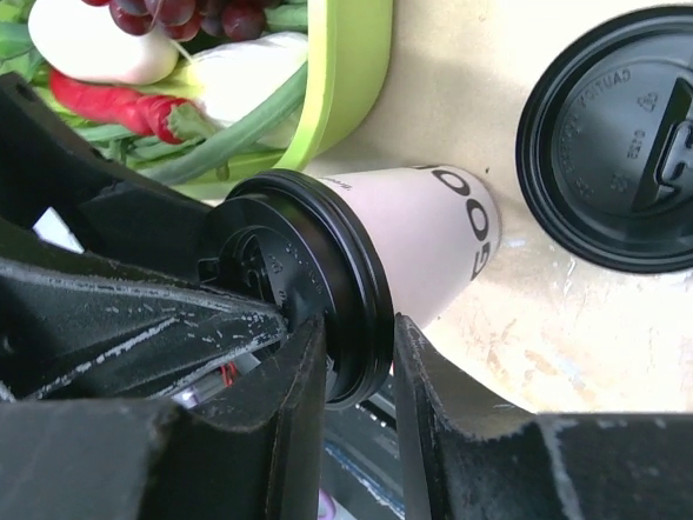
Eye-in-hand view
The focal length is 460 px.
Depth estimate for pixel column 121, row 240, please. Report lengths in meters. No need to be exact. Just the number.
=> 0.20
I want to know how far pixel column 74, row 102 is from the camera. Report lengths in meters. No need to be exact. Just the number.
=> 0.31
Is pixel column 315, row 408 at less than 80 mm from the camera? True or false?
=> false
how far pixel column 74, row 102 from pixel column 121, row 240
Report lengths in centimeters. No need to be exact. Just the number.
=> 18
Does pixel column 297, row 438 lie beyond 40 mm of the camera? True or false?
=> true
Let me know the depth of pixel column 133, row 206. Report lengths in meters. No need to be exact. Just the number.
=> 0.19
